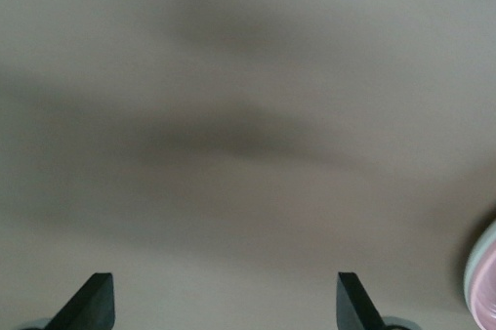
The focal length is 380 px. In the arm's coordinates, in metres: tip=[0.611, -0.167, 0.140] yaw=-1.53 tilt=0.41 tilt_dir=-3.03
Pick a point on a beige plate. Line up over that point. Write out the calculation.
Beige plate: pixel (483, 255)
Going straight down, the gripper lands at: (229, 127)
Error right in the image: about 0.214 m
Error up in the image: about -0.117 m
Image right, in the arm's axes = (cos(yaw), sin(yaw)) = (cos(-1.53), sin(-1.53)) = (0.041, -0.999)
Image up, in the arm's axes = (-sin(yaw), cos(yaw)) = (0.999, 0.041)
Move = error right * image right + error up * image up = 0.214 * (0.041, -0.999) + (-0.117) * (0.999, 0.041) = (-0.108, -0.219) m
Target = tip + move = (0.611, -0.167) + (-0.108, -0.219) = (0.503, -0.386) m
Length of the move = sqrt((-0.108)^2 + (-0.219)^2) = 0.244 m
Lined up before the move (within 0.02 m)? 0.244 >= 0.02, so no
